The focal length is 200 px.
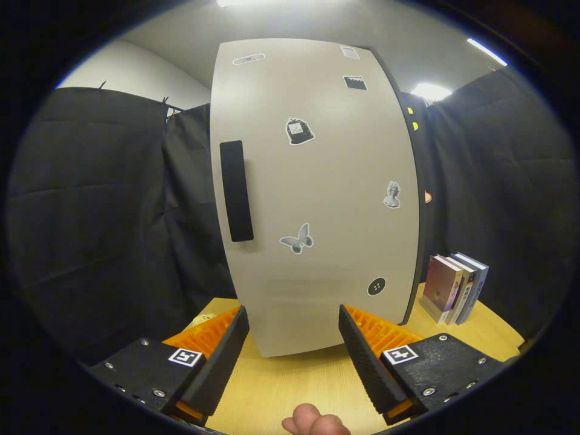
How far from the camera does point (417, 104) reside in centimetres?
96.4

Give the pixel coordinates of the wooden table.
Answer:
[297,380]

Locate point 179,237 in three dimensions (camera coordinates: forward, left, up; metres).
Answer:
(0.930, 0.584, -0.113)

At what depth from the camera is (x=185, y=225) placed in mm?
943

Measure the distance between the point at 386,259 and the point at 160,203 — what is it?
1.07 meters

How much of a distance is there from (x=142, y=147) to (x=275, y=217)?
1084mm

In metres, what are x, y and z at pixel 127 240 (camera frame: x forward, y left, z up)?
(0.701, 0.777, -0.115)

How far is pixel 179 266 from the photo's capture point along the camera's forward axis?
3.024ft

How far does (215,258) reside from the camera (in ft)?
3.14

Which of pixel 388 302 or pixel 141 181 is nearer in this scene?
pixel 388 302

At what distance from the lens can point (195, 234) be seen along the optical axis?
37.20 inches

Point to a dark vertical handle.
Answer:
(236, 191)

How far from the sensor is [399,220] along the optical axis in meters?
0.29

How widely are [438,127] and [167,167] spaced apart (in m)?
1.72

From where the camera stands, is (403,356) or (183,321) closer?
(403,356)

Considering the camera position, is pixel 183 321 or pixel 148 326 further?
pixel 183 321

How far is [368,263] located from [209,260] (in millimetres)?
891

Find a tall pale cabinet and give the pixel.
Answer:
[321,199]

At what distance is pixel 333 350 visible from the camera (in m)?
0.46

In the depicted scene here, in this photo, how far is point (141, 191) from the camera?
31.64 inches
